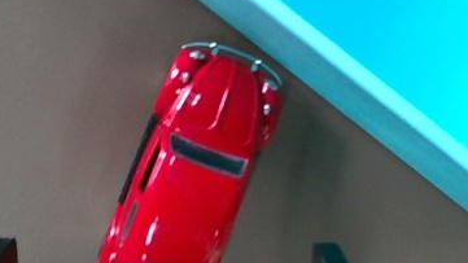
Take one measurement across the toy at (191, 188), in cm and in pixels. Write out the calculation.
Actual size ≈ 4.3 cm
Edge pixels: (132, 164), (239, 207)
Apparent size = √((239 − 132)² + (207 − 164)²) = 115 px
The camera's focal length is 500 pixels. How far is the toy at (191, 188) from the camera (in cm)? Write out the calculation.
Distance from the camera = focal length × actual size / apparent size = 500 × 4.3 / 115 = 18.7 cm
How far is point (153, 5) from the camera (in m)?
0.198
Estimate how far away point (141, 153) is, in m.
0.191
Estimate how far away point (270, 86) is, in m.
0.190
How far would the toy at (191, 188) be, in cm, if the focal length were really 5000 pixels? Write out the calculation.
Distance from the camera = focal length × actual size / apparent size = 5000 × 4.3 / 115 = 187.0 cm
